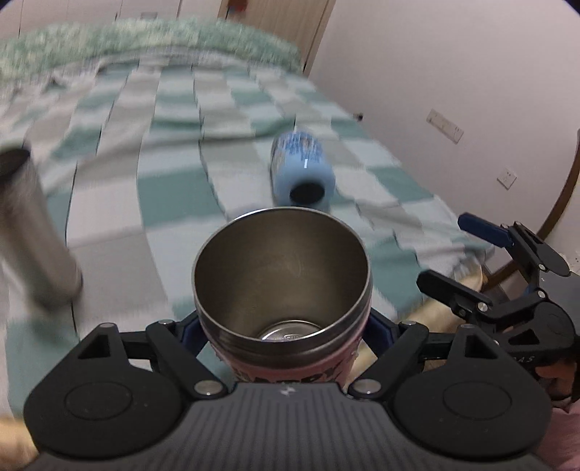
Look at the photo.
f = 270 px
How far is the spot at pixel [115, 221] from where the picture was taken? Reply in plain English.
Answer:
I'd estimate 266 mm.
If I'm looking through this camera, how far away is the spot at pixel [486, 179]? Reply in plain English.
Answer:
Estimated at 1101 mm.
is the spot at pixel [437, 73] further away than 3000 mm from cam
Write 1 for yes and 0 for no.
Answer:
0
